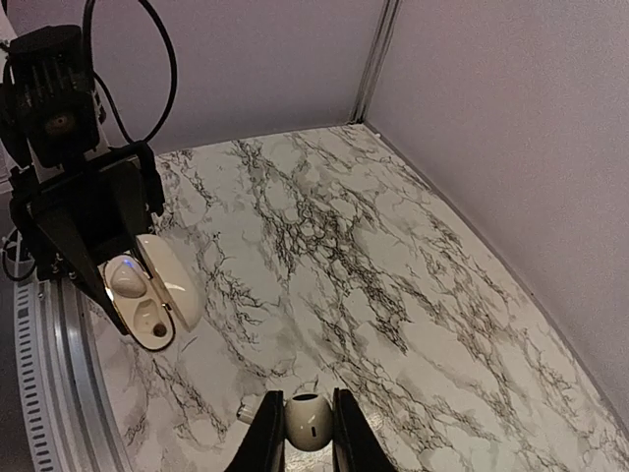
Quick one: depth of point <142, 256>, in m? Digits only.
0.154
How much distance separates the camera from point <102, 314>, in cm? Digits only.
39.2
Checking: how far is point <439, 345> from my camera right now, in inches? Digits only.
18.1
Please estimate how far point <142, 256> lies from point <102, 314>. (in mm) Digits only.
322
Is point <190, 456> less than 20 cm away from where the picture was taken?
nope
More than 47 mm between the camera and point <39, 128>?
yep
